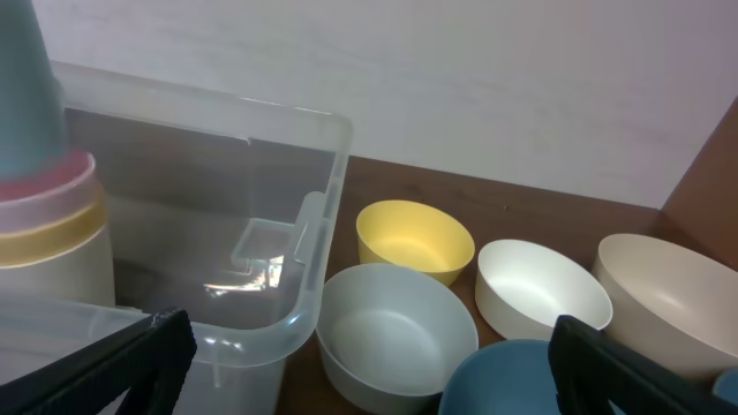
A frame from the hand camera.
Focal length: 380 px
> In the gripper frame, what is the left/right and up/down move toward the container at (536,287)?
right by 0.175 meters, down by 0.165 meters
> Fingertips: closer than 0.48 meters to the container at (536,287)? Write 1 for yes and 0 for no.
1
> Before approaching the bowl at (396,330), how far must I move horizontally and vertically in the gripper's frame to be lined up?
right by 0.024 meters, down by 0.152 meters
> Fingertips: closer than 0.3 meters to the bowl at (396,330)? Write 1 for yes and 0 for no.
1
